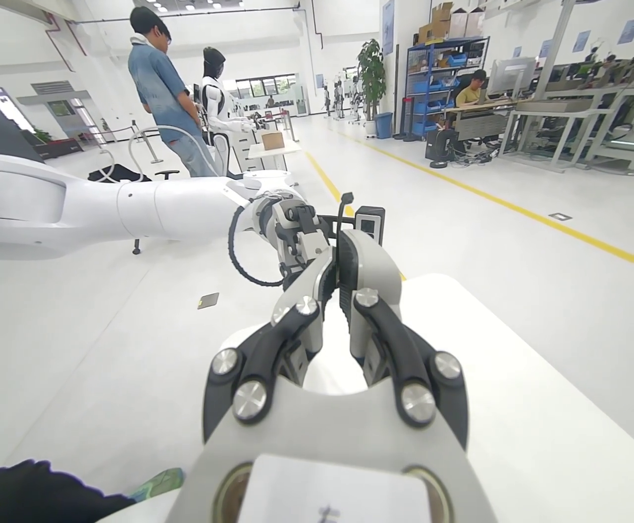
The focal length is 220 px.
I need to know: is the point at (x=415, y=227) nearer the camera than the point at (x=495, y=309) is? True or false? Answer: False.
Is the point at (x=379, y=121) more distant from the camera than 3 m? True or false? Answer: True.
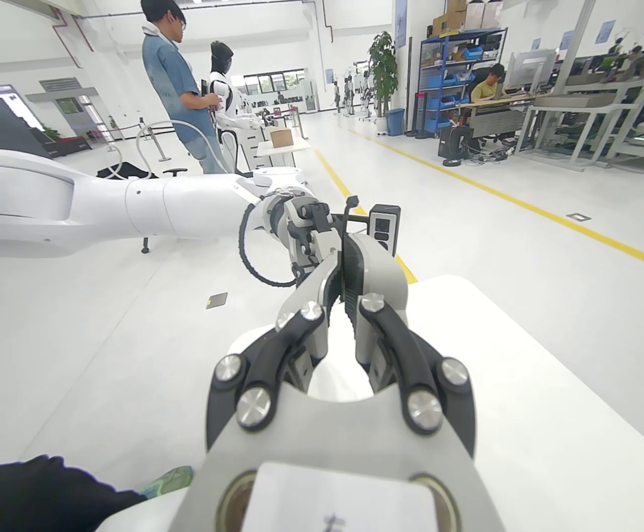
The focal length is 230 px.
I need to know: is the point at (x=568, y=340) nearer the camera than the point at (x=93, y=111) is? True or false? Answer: True.
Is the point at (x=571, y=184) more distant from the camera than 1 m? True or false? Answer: True.
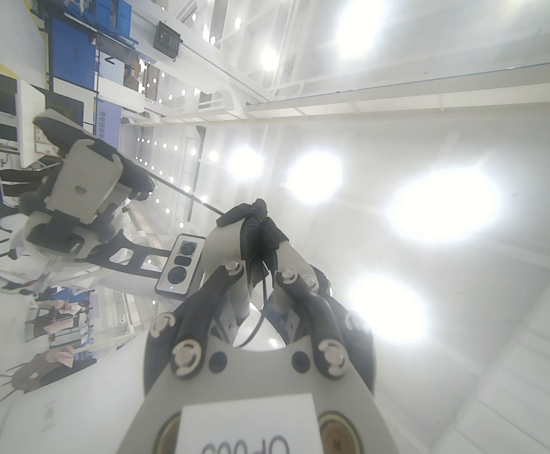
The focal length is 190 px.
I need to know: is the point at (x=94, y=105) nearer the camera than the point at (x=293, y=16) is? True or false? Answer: False.
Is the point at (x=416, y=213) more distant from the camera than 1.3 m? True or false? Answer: True.
